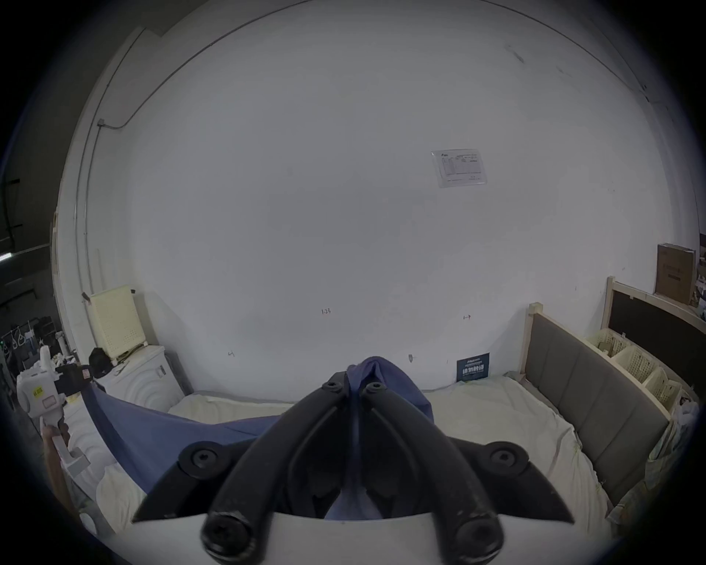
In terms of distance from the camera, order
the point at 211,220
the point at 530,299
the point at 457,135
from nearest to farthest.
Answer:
the point at 457,135 → the point at 530,299 → the point at 211,220

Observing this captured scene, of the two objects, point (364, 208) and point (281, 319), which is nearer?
point (364, 208)

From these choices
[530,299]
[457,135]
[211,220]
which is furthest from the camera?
[211,220]

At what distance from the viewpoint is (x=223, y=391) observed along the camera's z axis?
1.124 meters

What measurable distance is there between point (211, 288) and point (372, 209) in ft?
3.024

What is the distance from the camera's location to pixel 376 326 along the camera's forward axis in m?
0.883

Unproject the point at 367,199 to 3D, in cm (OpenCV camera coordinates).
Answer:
(5.7, -32.8, 78.3)

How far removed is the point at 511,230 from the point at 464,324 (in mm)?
473

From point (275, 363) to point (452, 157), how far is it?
1.280 m

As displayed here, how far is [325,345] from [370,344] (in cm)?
20.7

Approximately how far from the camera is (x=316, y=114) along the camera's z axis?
2.364ft

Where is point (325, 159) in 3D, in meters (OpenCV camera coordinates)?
(-0.114, -0.510, 0.766)

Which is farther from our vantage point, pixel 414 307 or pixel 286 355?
pixel 286 355

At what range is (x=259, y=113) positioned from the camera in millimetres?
742

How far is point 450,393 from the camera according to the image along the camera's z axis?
2.647 feet

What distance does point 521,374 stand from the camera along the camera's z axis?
729 mm

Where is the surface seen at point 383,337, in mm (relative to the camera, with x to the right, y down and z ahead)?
(132, 238, 889)

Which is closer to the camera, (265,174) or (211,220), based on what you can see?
(265,174)

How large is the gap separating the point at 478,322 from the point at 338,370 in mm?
689

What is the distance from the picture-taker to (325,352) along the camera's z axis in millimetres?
940

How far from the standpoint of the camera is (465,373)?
0.873m

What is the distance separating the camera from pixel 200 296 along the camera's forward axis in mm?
994

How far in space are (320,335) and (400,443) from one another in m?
0.904
